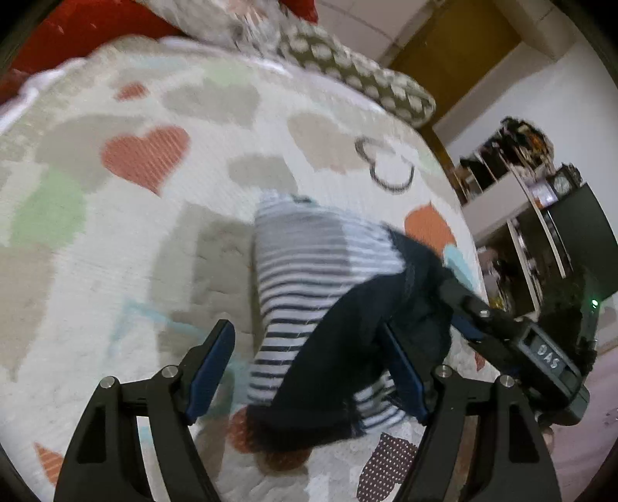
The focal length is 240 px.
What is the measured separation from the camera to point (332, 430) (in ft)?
0.34

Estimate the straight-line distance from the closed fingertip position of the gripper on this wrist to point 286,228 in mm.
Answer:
58

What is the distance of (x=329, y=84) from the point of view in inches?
15.86

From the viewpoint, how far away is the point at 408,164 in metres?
0.36

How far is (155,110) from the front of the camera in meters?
0.19

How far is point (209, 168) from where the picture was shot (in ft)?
0.62

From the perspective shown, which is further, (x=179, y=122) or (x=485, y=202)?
(x=485, y=202)

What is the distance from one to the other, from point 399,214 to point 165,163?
0.27 meters

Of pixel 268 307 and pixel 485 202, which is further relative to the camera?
pixel 485 202

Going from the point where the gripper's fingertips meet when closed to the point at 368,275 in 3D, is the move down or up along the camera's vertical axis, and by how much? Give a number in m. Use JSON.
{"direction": "up", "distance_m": 0.026}

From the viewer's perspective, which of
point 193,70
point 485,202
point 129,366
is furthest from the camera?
point 485,202

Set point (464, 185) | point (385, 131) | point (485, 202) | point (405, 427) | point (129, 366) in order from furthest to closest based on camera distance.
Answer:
point (464, 185) > point (485, 202) > point (385, 131) > point (405, 427) > point (129, 366)

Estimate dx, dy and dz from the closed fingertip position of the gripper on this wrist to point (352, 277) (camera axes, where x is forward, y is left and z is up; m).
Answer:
(0.002, -0.026, 0.024)

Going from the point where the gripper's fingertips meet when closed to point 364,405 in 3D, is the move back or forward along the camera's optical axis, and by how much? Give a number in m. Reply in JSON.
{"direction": "back", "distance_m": 0.021}

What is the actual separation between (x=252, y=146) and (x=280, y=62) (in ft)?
1.14

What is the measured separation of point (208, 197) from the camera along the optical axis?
177mm

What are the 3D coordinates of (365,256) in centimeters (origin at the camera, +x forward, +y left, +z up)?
(14.1, -3.6, 0.2)

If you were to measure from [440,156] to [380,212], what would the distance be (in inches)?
103.03

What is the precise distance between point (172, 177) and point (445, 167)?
2632mm

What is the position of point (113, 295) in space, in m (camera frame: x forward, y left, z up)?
(0.115, 0.126, -0.024)

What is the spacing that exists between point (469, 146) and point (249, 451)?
9.477ft

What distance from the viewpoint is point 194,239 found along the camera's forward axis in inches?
6.23

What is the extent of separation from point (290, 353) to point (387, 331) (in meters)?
0.05

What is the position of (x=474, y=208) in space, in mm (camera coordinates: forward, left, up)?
(1335, -1176, 357)

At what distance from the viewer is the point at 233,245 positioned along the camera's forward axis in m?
0.17

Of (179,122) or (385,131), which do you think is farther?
(385,131)

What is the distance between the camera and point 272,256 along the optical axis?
0.14 m
